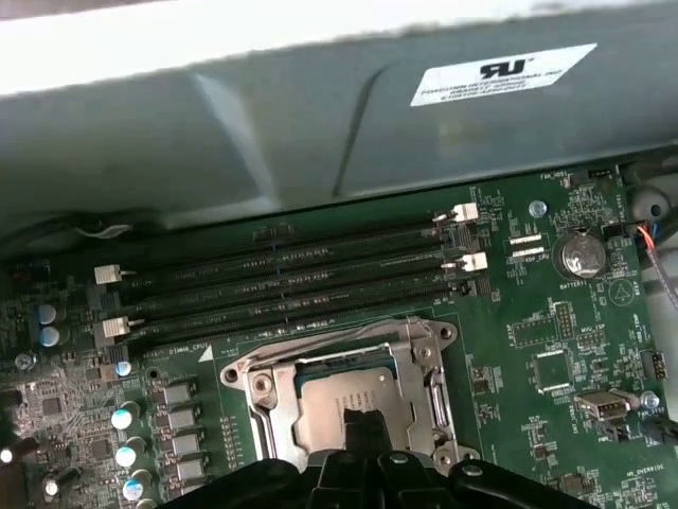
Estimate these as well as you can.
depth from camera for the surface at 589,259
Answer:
184 millimeters
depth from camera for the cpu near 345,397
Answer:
172 millimeters
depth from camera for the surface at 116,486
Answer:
172 millimeters
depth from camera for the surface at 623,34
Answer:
69 millimeters
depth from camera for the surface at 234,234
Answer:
179 millimeters
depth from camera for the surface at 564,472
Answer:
186 millimeters
